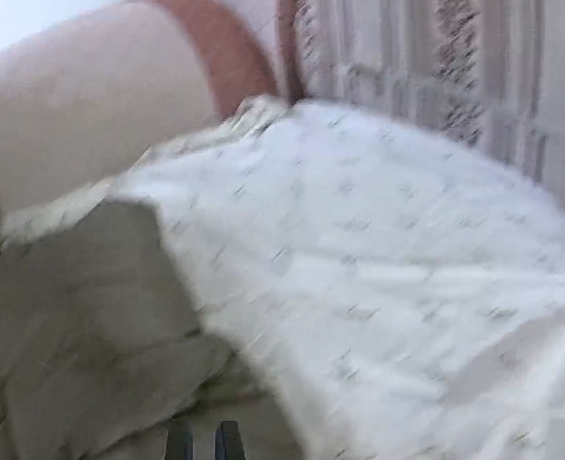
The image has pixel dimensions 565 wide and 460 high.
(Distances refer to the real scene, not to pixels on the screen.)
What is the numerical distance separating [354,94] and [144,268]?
1.243ft

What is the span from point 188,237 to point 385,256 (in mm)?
163

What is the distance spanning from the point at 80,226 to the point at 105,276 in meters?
0.063

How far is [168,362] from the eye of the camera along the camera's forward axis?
0.680ft

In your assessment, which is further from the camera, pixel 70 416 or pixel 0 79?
pixel 0 79

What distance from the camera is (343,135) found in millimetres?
485

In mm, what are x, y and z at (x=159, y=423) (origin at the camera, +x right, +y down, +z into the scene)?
(-60, 96, 189)

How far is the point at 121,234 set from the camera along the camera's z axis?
273 mm

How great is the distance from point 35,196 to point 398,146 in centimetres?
41.3

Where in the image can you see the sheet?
(447, 329)

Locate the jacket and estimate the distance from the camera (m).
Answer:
(12,343), 0.195 m

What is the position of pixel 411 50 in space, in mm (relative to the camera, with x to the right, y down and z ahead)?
(149, -204, 431)

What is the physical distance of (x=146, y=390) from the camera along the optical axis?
195 mm

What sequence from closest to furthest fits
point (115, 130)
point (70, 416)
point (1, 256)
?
1. point (70, 416)
2. point (1, 256)
3. point (115, 130)

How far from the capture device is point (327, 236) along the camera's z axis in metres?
0.340

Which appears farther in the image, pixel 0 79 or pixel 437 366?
pixel 0 79

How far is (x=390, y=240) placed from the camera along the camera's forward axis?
1.089 feet

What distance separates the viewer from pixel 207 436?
0.595ft

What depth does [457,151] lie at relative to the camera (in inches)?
16.52
